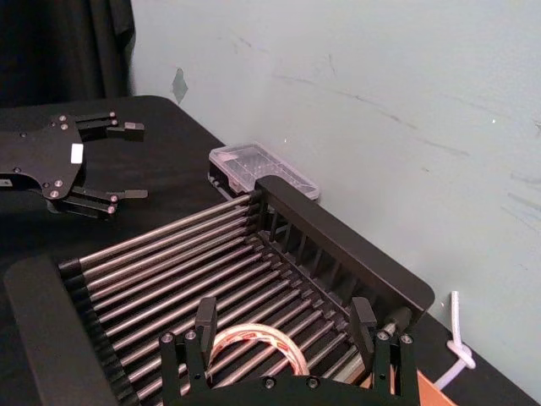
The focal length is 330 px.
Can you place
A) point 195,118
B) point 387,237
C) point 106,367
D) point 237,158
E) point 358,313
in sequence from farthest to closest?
point 195,118
point 237,158
point 387,237
point 106,367
point 358,313

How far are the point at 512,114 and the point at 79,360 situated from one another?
0.354 m

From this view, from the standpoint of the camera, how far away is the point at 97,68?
2.655 feet

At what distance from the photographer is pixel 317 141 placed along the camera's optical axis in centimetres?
44.0

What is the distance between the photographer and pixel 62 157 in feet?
0.908

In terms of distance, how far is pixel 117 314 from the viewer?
0.989 ft

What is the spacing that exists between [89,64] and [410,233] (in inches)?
32.35

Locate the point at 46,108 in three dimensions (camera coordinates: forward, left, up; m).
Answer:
(0.643, 0.442, 0.194)

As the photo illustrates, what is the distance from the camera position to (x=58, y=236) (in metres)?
0.386

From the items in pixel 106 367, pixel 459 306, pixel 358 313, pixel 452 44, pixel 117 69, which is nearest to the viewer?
pixel 358 313

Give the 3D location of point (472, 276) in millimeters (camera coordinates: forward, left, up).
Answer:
(324, -196, -67)

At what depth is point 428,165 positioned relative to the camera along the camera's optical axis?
32.8 cm

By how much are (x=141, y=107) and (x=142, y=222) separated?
15.17 inches

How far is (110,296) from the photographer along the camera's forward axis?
31.1cm

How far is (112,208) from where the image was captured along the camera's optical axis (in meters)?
0.271

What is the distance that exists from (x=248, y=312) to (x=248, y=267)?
62 mm

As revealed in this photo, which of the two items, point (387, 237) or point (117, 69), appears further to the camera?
point (117, 69)

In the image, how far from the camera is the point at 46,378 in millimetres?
187

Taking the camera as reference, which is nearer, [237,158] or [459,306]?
[459,306]

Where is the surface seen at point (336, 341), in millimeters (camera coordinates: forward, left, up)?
(316, -60, -127)

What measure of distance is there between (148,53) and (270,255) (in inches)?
25.66

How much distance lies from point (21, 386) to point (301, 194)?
29.4 centimetres

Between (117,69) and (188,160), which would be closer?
(188,160)
